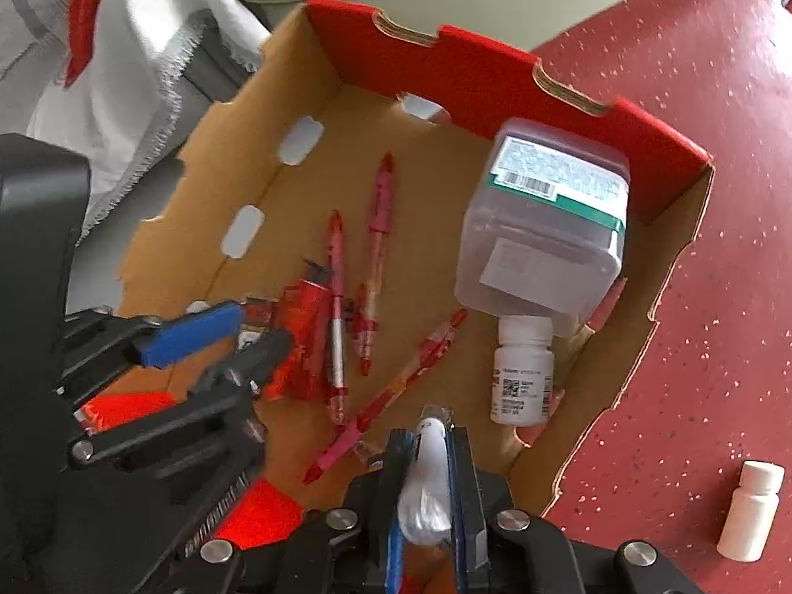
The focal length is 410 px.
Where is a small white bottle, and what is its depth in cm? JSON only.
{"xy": [523, 368], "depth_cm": 19.6}
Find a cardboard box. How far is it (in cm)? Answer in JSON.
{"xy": [339, 67], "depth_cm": 23.1}
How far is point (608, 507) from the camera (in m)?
0.213
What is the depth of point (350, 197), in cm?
24.6
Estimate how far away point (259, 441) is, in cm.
11.3
